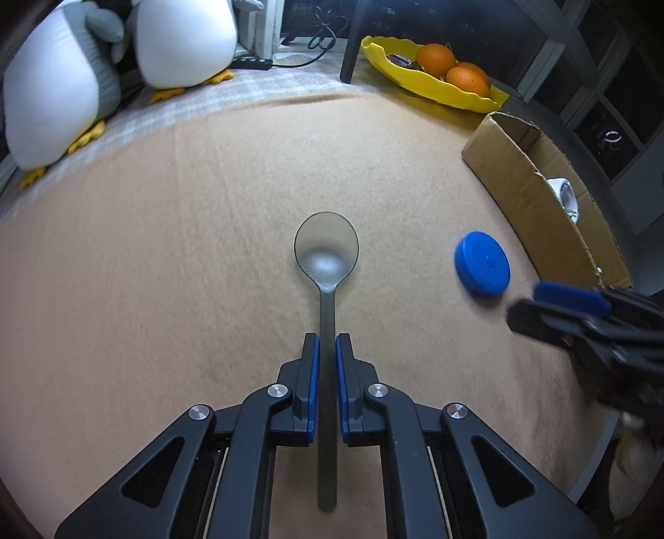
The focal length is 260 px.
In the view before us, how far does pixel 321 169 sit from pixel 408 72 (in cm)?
18.7

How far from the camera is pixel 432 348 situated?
137 millimetres

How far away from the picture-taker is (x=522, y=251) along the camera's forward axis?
0.188 metres

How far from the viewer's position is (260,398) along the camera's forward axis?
74 mm

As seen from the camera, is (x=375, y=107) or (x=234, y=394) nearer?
(x=234, y=394)

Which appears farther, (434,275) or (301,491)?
(434,275)

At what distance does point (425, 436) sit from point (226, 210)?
157mm

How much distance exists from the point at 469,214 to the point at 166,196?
0.238 metres

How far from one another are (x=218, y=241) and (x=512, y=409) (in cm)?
22.9

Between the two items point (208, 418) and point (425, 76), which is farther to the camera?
point (425, 76)

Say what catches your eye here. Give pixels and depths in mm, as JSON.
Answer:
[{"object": "blue round disc", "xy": [483, 263], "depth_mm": 154}, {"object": "metal spoon", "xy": [327, 257], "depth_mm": 142}]

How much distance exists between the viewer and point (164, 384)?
10.4 cm

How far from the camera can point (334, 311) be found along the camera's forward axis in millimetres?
135

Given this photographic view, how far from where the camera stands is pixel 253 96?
0.211 metres

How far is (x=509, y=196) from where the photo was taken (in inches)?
7.22

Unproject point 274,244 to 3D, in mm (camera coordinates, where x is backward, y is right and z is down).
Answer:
(-146, -31, -18)

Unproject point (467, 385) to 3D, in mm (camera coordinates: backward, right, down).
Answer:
(-131, 87, 68)

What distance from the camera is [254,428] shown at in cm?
6.0
